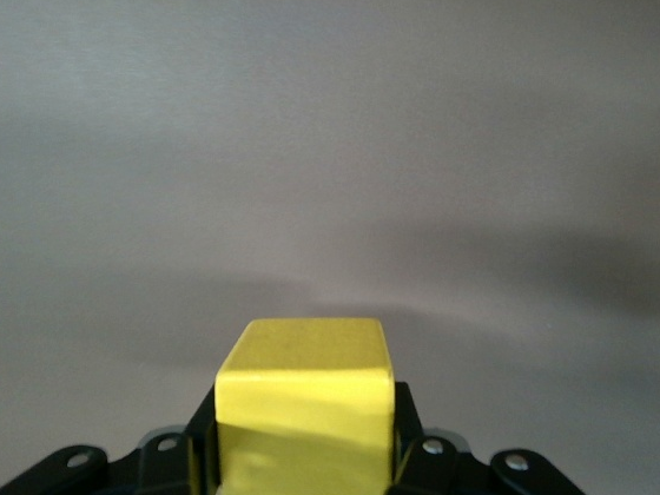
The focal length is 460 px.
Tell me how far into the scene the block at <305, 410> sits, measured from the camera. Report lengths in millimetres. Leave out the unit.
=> 129
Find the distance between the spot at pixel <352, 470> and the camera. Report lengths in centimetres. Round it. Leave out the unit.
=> 13
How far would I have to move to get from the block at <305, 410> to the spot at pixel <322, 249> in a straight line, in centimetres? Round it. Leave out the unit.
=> 11
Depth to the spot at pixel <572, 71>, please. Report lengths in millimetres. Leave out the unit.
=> 206
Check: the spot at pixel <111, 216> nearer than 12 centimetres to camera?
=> Nope
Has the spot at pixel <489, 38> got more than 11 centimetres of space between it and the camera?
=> Yep
